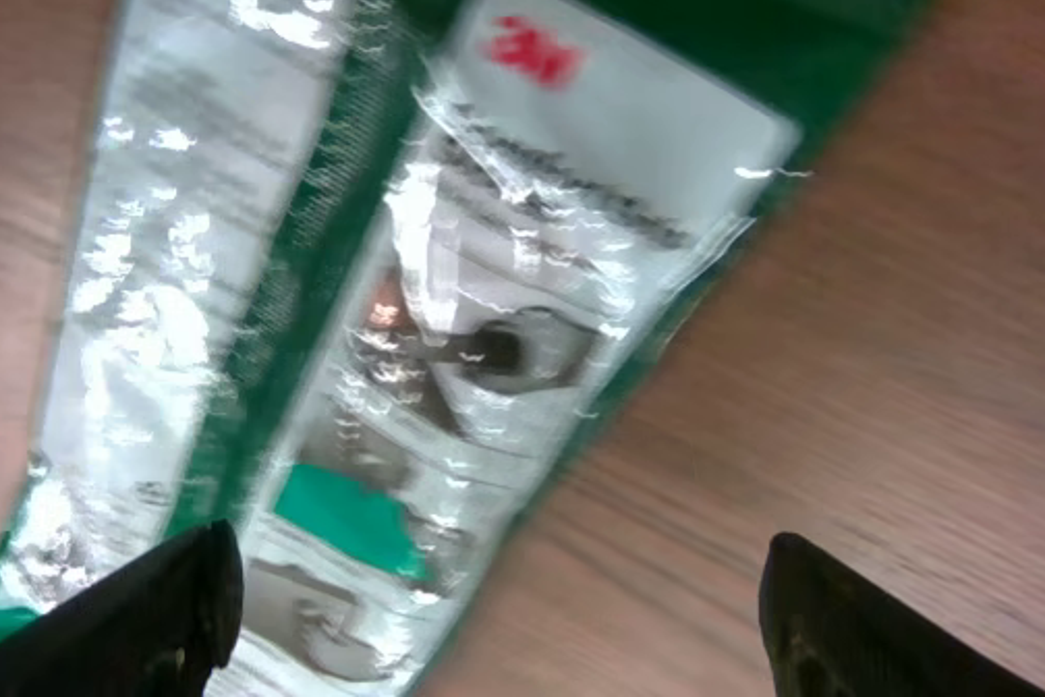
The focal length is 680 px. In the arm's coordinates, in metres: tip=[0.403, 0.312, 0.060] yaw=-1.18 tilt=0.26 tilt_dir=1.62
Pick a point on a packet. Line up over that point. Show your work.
Packet: at (453, 154)
Where the gripper would land: (559, 374)
Gap right in the image ≈ -0.025 m
Gap up in the image ≈ 0.050 m
Image right, in the arm's axes = (cos(yaw), sin(yaw)) = (cos(-1.18), sin(-1.18)) = (0.381, -0.925)
Image up, in the arm's axes = (-sin(yaw), cos(yaw)) = (0.925, 0.381)
Move = gap right · image right + gap up · image up = -0.025 · (0.381, -0.925) + 0.050 · (0.925, 0.381) = (0.037, 0.042) m
Goal = tip + move = (0.403, 0.312) + (0.037, 0.042) = (0.440, 0.354) m
Distance to move = √(0.037² + 0.042²) = 0.056 m
Already lined up (within 0.02 m)? 0.056 ≥ 0.02, so no
